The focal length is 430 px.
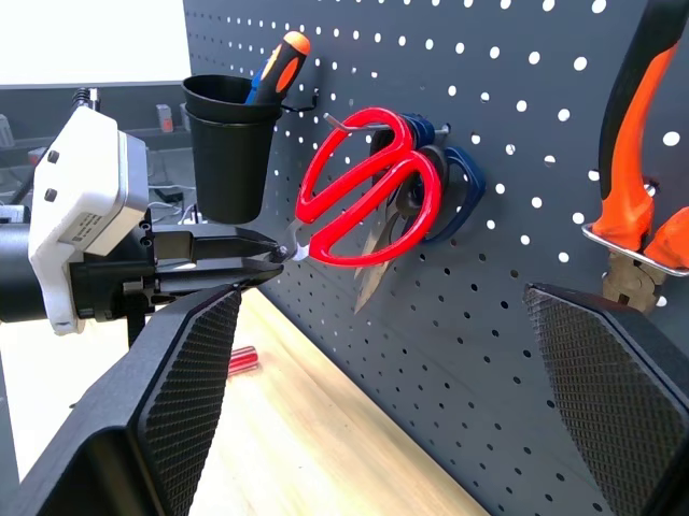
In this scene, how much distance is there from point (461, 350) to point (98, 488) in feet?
0.969

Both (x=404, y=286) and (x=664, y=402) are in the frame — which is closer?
(x=664, y=402)

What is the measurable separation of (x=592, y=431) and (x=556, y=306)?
0.085 feet

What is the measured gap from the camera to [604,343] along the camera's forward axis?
0.244ft

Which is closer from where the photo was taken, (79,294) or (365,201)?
(79,294)

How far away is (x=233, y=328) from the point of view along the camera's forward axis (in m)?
0.097

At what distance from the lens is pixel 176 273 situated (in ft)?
0.760

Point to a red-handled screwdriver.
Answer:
(244, 360)

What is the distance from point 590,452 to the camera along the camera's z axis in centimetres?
7.9

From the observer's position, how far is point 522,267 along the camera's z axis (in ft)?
0.818

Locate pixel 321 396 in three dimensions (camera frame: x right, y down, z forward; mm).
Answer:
(-18, 138, 415)

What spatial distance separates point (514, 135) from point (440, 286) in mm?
121

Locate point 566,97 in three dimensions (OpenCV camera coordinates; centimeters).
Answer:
(11.0, -7.7, 20.4)

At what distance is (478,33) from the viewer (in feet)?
0.754

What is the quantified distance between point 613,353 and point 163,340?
77 millimetres

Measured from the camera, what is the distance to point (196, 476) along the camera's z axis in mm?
76

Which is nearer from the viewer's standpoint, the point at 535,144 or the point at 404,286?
the point at 535,144

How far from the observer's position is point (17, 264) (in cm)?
18.8
